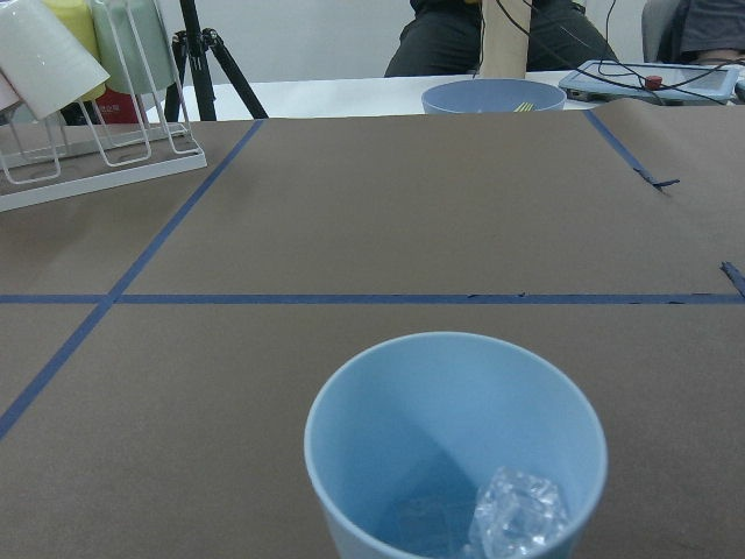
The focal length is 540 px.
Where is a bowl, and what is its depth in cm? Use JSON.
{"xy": [480, 93], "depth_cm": 83.3}
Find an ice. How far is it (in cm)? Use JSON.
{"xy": [520, 511], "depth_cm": 17.3}
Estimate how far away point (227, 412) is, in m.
0.268
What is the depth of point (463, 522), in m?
0.205
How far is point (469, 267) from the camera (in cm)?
36.9
